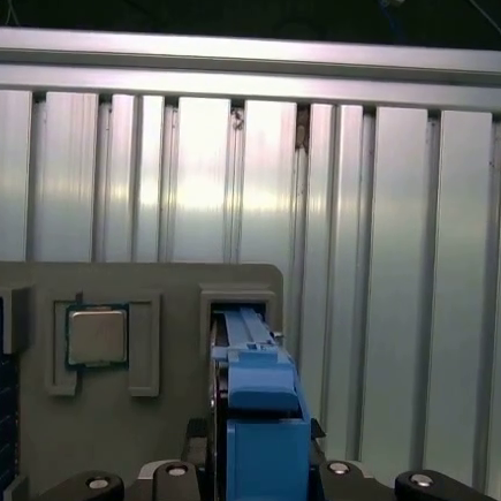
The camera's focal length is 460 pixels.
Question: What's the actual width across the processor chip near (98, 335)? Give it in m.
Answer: 0.032 m.

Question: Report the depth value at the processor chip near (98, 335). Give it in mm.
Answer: 257 mm.

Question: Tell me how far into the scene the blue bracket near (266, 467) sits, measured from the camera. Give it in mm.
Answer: 115 mm.

